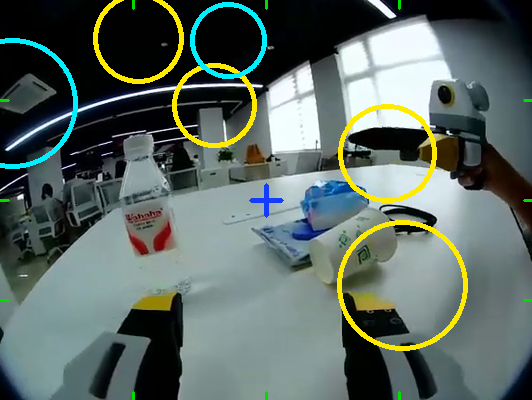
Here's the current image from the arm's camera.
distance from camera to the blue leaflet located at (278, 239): 0.28 m
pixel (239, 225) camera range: 0.42 m
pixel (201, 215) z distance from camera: 0.53 m
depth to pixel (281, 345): 0.13 m
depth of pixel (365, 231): 0.19 m
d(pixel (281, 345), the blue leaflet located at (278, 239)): 0.16 m
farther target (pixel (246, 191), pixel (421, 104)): Pixel (421, 104)
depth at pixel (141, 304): 0.08 m
